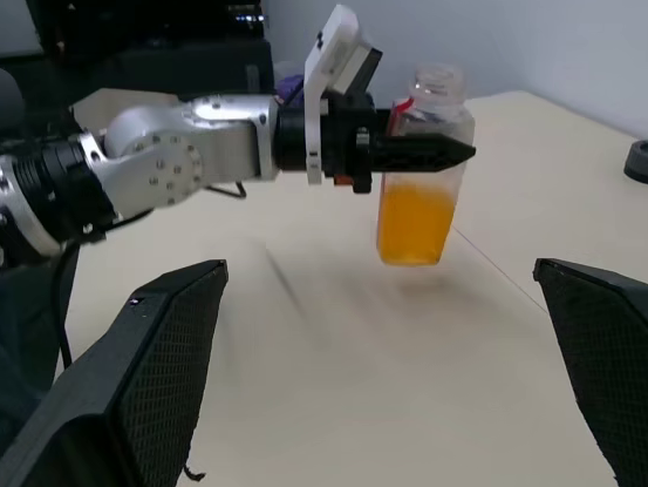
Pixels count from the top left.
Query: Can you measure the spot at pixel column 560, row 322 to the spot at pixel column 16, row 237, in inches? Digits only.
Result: 11.3
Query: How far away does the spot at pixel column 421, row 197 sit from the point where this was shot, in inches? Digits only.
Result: 12.9
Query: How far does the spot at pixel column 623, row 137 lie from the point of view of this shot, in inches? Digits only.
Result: 23.5
